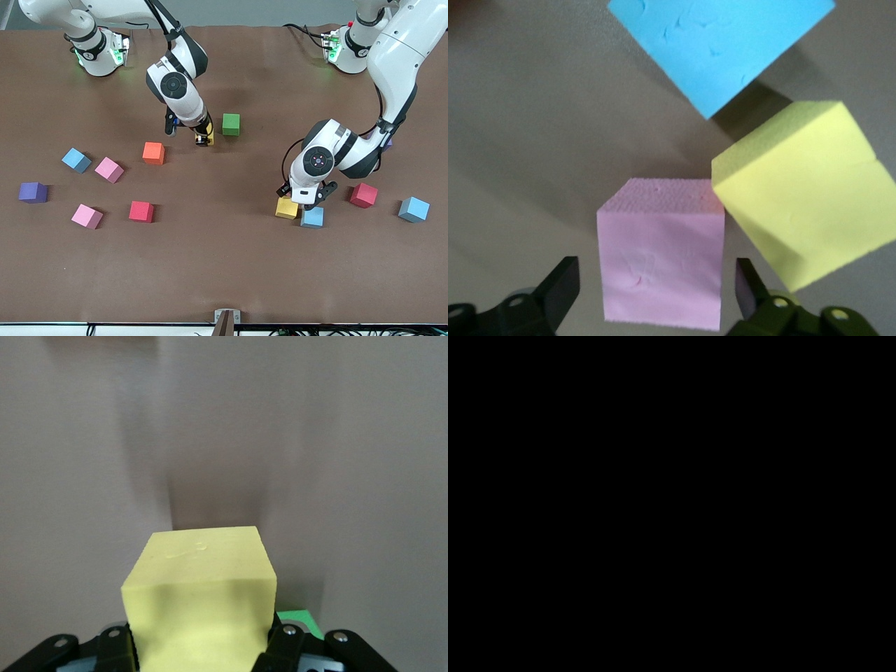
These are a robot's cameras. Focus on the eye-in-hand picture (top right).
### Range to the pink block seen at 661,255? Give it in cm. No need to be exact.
13 cm

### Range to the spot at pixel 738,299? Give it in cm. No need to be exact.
15 cm

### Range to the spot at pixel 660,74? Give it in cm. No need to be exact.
16 cm

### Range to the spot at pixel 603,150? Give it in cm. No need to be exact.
18 cm

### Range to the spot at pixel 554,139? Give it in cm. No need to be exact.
18 cm

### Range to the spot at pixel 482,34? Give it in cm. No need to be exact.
17 cm

